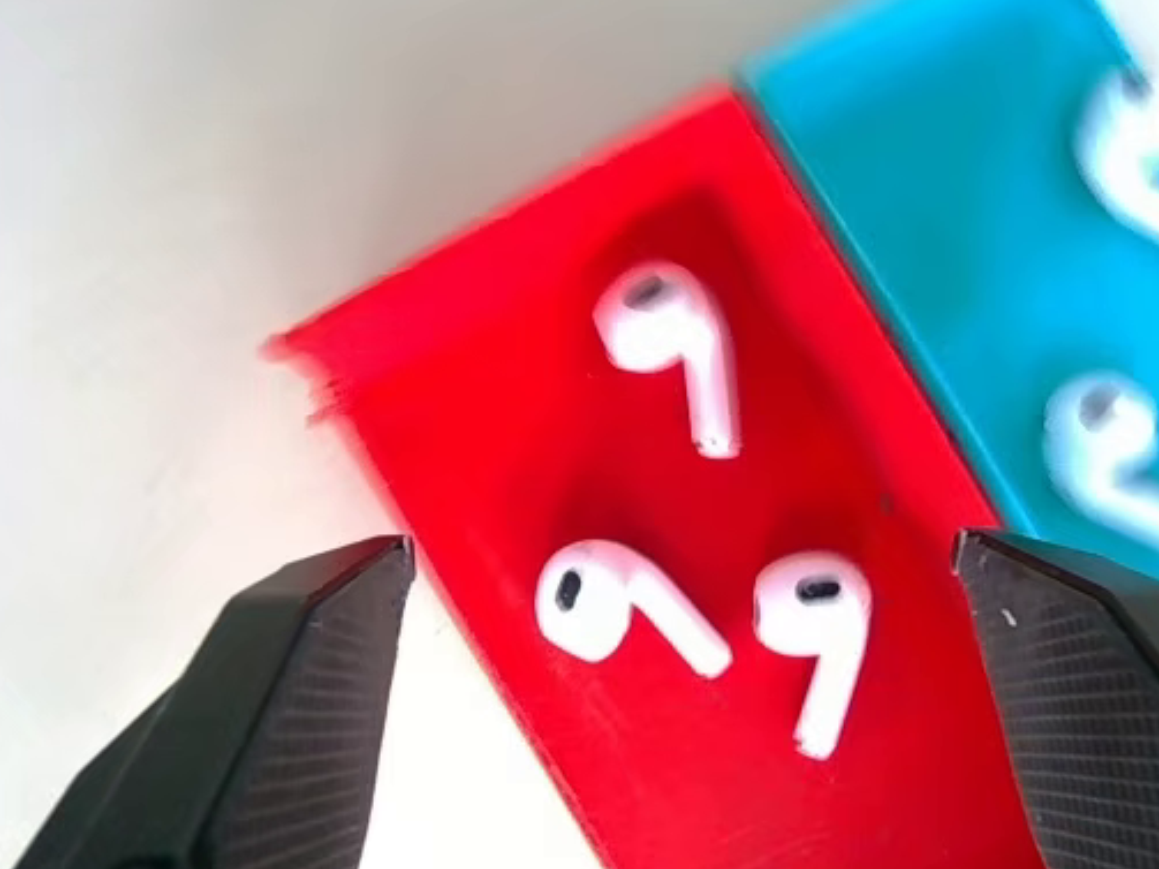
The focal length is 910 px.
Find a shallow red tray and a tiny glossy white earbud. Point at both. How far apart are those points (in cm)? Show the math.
Shallow red tray: at (528, 459), depth: about 16.6 cm
Tiny glossy white earbud: at (657, 316), depth: about 15.4 cm
Difference in the image plane: about 3.3 cm
Depth difference = 16.6 - 15.4 = 1.2 cm
Straight-line distance = sqrt(difference in the image plane^2 + depth difference^2) = sqrt(3.3^2 + 1.2^2) = 3.5 cm
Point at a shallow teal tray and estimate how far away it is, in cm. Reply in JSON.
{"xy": [1010, 229], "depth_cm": 17.0}
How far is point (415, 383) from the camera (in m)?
0.17
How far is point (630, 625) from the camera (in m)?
0.17
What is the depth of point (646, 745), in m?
0.16
